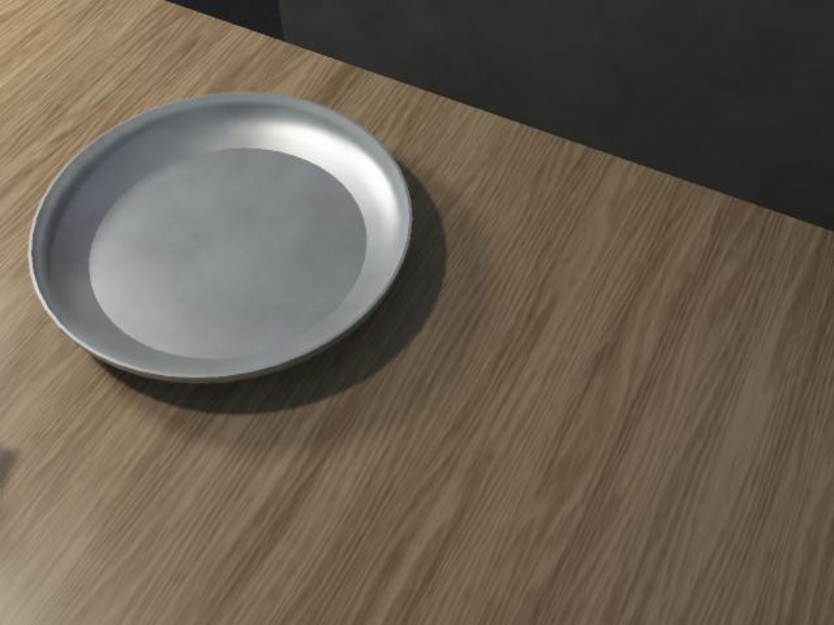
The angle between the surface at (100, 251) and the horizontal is 0°.
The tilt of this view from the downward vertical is 37°.
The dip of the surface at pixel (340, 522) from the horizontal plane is 0°.
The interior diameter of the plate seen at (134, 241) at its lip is 0.22 m.
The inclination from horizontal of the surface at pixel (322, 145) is 28°.
